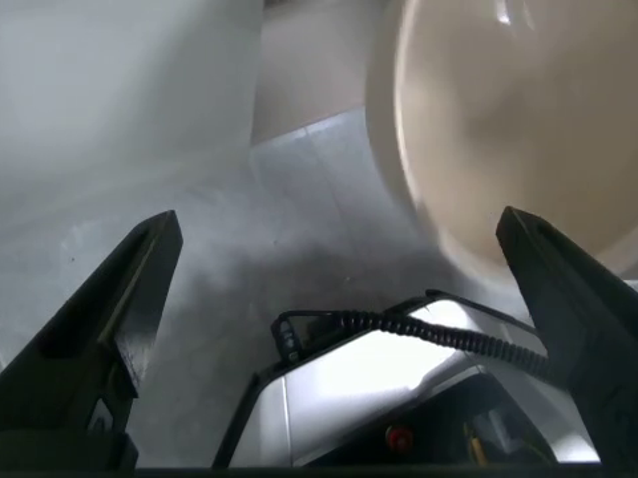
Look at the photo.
> What's the camera's distance to point [553, 211]?
about 0.177 metres
> How far is point [610, 252] away from point [31, 100]?
about 0.282 metres
> Is point [610, 252] more distant from the camera than 0.3 metres? Write 1 for yes and 0 for no.
0
> Estimate how far from the lens point [302, 108] is.
about 0.586 metres
